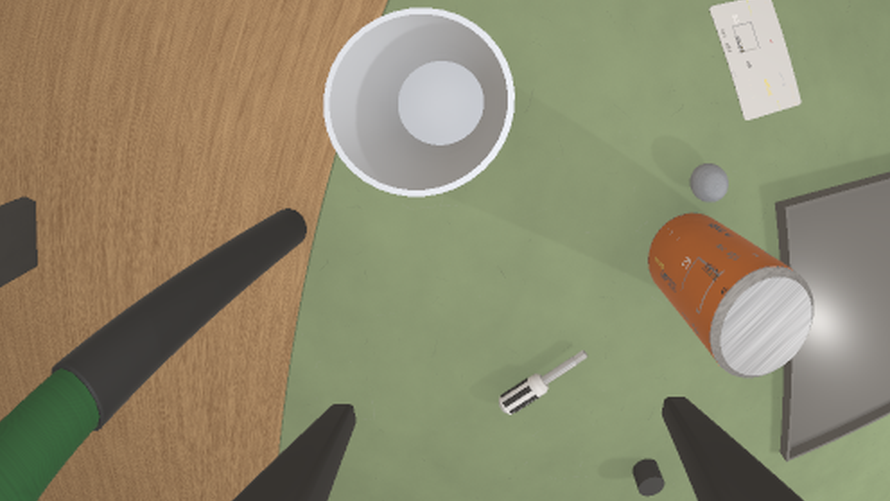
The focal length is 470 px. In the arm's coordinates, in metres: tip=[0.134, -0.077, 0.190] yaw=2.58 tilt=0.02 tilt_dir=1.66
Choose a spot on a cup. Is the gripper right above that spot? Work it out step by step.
Cup: pixel (418, 101)
Spot straight below the gripper: (501, 220)
Error right in the picture ≈ -0.052 m
Error up in the picture ≈ 0.084 m
Picture right, in the arm's axes = (cos(yaw), sin(yaw)) = (cos(2.58), sin(2.58)) = (-0.846, 0.533)
Picture up, in the arm's axes = (-sin(yaw), cos(yaw)) = (-0.533, -0.846)
Move = error right * picture right + error up * picture up = -0.052 * (-0.846, 0.533) + 0.084 * (-0.533, -0.846) = (-0.001, -0.099) m
New position = tip + move = (0.134, -0.077) + (-0.001, -0.099) = (0.133, -0.176) m
Distance to move = sqrt((-0.001)^2 + (-0.099)^2) = 0.099 m
Lined up (within 0.02 m)? 0.099 >= 0.02, so no
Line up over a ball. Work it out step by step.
Ball: pixel (709, 182)
Spot straight below the gripper: (501, 220)
Error right in the picture ≈ 0.137 m
Error up in the picture ≈ 0.034 m
Picture right, in the arm's axes = (cos(yaw), sin(yaw)) = (cos(2.58), sin(2.58)) = (-0.846, 0.533)
Picture up, in the arm's axes = (-sin(yaw), cos(yaw)) = (-0.533, -0.846)
Move = error right * picture right + error up * picture up = 0.137 * (-0.846, 0.533) + 0.034 * (-0.533, -0.846) = (-0.134, 0.044) m
New position = tip + move = (0.134, -0.077) + (-0.134, 0.044) = (0.000, -0.033) m
Distance to move = sqrt((-0.134)^2 + 0.044^2) = 0.141 m
Lined up to begin with (within 0.02 m)? 0.141 >= 0.02, so no
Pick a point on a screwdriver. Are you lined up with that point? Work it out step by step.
Screwdriver: pixel (535, 386)
Spot straight below the gripper: (501, 220)
Error right in the picture ≈ 0.023 m
Error up in the picture ≈ -0.124 m
Picture right, in the arm's axes = (cos(yaw), sin(yaw)) = (cos(2.58), sin(2.58)) = (-0.846, 0.533)
Picture up, in the arm's axes = (-sin(yaw), cos(yaw)) = (-0.533, -0.846)
Move = error right * picture right + error up * picture up = 0.023 * (-0.846, 0.533) + (-0.124) * (-0.533, -0.846) = (0.047, 0.117) m
New position = tip + move = (0.134, -0.077) + (0.047, 0.117) = (0.181, 0.040) m
Distance to move = sqrt(0.047^2 + 0.117^2) = 0.126 m
Lined up (within 0.02 m)? 0.126 >= 0.02, so no
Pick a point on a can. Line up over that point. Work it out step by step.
Can: pixel (731, 295)
Spot straight below the gripper: (501, 220)
Error right in the picture ≈ 0.112 m
Error up in the picture ≈ -0.007 m
Picture right, in the arm's axes = (cos(yaw), sin(yaw)) = (cos(2.58), sin(2.58)) = (-0.846, 0.533)
Picture up, in the arm's axes = (-sin(yaw), cos(yaw)) = (-0.533, -0.846)
Move = error right * picture right + error up * picture up = 0.112 * (-0.846, 0.533) + (-0.007) * (-0.533, -0.846) = (-0.091, 0.066) m
New position = tip + move = (0.134, -0.077) + (-0.091, 0.066) = (0.043, -0.011) m
Distance to move = sqrt((-0.091)^2 + 0.066^2) = 0.112 m
Lined up to begin with (within 0.02 m)? 0.112 >= 0.02, so no
